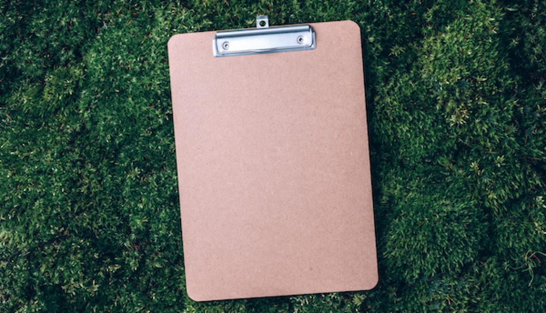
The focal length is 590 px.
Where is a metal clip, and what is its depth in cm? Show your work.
Pixel: (263, 39)
Endpoints: (212, 44), (314, 35)
Size in the image = sqrt((314 - 212)**2 + (44 - 35)**2) = 102 px
Physical size ~ 11.9 cm
Depth = focal length * physical size / size in the image = 590 * 11.9 / 102 = 68.8 cm
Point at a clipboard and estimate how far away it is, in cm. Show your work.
Pixel: (273, 160)
Endpoints: (262, 16), (284, 293)
Size in the image = sqrt((284 - 262)**2 + (293 - 16)**2) = 278 px
Physical size ~ 32.8 cm
Depth = focal length * physical size / size in the image = 590 * 32.8 / 278 = 69.6 cm
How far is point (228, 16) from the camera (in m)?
0.716
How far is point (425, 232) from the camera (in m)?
0.712
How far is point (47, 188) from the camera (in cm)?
72.3
